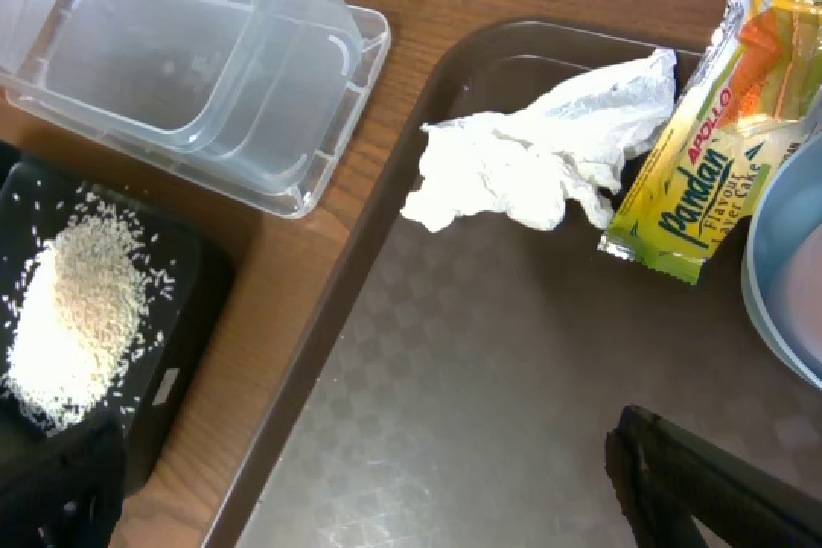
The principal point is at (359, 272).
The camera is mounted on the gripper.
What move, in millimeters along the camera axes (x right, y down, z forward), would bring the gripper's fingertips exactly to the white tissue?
(80, -88, 139)

